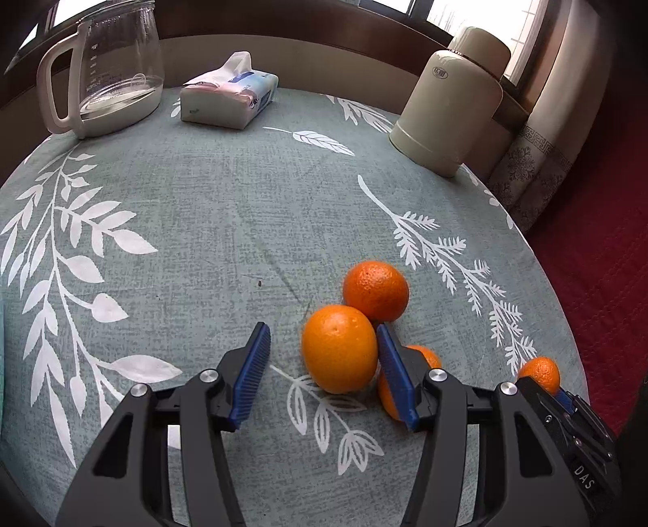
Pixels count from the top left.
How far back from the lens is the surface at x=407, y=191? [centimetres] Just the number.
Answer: 24.7
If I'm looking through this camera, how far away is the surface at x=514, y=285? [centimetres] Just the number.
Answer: 22.4
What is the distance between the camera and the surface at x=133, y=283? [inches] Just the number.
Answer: 4.6
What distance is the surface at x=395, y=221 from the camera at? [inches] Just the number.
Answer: 8.3
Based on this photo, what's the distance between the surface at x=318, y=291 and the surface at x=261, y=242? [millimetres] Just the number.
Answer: 50
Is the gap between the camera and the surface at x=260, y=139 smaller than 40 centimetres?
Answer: yes
